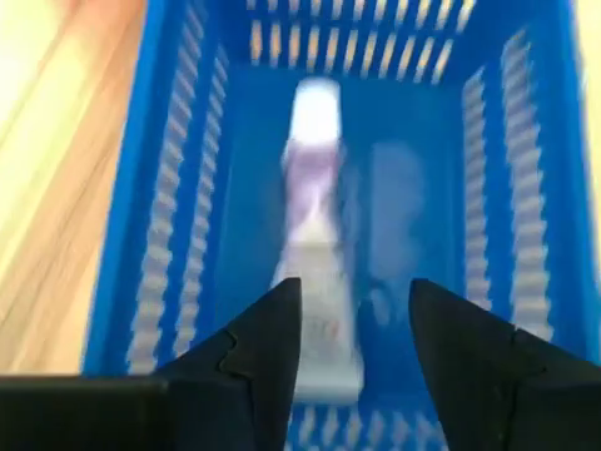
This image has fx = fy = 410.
> If I'm looking through this camera, how far away is pixel (97, 234)?
I'd estimate 14.7 centimetres.
> Work out how far pixel (536, 272) is from the camera's viewpoint.
That's 10.8 centimetres.
> Does the white tube seen at (317, 251) lie farther from the camera than pixel (128, 257)?
yes
> Find the distance between pixel (93, 229) and the camera.
Pixel (93, 229) sits about 14.7 centimetres away.
